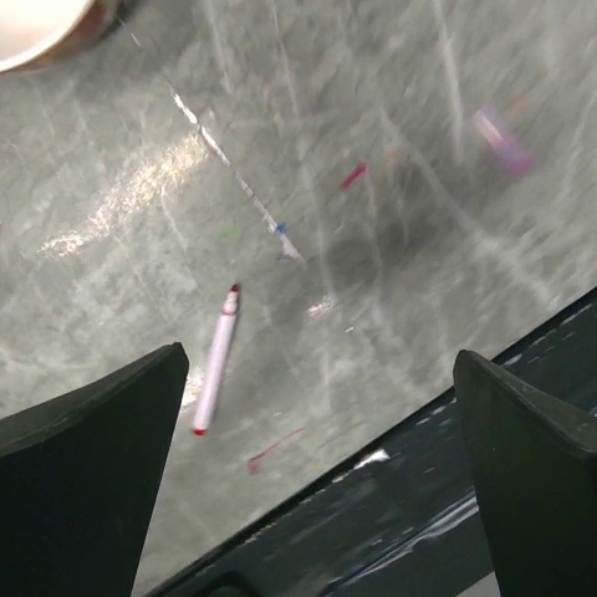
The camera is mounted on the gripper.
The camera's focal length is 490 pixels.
Does the hand's line of travel pass the pink pen cap at a distance of 0.05 m or less? (yes/no)
no
Compared with the jaws, is the white pen on the left or the right?
The white pen? left.
How much further along its pointing direction must the tool tip go to reach the level of the white pen (m)?
0.060 m.
How far forward until the jaws are level with the pink pen cap (m)?
It's 0.136 m.
